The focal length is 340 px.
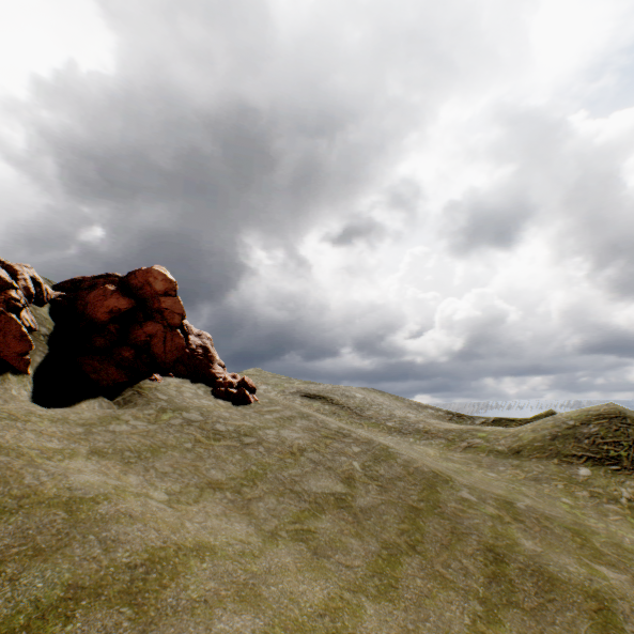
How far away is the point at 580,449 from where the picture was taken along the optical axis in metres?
28.1

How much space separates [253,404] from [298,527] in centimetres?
1207

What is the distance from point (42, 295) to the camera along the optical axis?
20.7 metres

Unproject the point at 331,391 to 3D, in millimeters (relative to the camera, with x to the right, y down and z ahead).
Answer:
(2179, 11139, 49955)

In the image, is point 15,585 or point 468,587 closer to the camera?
point 15,585

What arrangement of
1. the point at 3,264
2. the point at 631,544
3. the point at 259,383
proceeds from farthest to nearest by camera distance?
1. the point at 259,383
2. the point at 3,264
3. the point at 631,544

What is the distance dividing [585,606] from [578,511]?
1096 centimetres

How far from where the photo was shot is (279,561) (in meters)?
10.0

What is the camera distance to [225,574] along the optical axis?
8.53 metres

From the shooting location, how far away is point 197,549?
29.6 feet

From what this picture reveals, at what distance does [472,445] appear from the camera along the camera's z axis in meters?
32.9

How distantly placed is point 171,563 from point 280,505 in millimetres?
5882

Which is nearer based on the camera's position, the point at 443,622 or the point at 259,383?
the point at 443,622

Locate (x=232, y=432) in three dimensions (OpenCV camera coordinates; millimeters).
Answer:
(-4521, 6244, 18280)

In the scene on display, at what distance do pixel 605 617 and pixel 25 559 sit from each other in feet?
53.6

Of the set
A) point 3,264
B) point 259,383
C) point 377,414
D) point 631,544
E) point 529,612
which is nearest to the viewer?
point 529,612

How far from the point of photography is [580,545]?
15106mm

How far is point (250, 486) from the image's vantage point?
1404 cm

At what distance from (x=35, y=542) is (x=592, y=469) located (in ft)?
109

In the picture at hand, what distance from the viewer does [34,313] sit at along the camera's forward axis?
63.6 feet

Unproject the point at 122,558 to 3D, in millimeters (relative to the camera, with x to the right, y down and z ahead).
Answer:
(-4447, 5550, 7804)

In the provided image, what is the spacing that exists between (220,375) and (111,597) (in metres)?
19.5

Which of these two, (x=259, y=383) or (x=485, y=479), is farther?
(x=259, y=383)
